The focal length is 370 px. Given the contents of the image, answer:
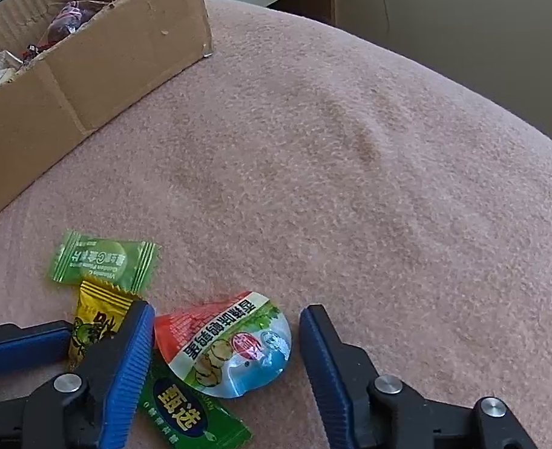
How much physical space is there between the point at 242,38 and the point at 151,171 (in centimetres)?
11.6

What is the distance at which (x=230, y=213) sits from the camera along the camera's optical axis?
5.93 inches

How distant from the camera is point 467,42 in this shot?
0.488m

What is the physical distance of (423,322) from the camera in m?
0.123

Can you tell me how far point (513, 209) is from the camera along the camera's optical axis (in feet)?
0.469

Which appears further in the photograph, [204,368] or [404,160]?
[404,160]

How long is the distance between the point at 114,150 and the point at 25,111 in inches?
2.01

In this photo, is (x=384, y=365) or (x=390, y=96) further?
(x=390, y=96)

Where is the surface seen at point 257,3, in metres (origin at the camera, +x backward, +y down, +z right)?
(-0.478, -0.321, -0.017)

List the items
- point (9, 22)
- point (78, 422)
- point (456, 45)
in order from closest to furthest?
1. point (78, 422)
2. point (9, 22)
3. point (456, 45)

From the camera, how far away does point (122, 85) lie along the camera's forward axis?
0.178 m

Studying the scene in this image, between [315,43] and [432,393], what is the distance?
0.634 feet

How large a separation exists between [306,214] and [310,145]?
0.037m

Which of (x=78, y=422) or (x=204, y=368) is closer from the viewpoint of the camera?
(x=78, y=422)

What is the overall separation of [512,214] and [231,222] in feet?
0.404

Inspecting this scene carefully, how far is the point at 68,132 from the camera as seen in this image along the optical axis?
0.168 m

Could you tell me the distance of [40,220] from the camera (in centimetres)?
15.6

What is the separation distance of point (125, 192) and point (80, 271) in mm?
43

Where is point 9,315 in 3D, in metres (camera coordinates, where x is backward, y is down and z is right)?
(-0.129, 0.041, -0.114)

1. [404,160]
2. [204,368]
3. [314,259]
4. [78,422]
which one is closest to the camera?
[78,422]

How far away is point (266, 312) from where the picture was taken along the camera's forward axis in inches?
4.56

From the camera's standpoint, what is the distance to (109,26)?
0.147 meters

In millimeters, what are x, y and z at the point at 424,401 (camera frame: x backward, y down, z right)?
(-74, 40, 35)
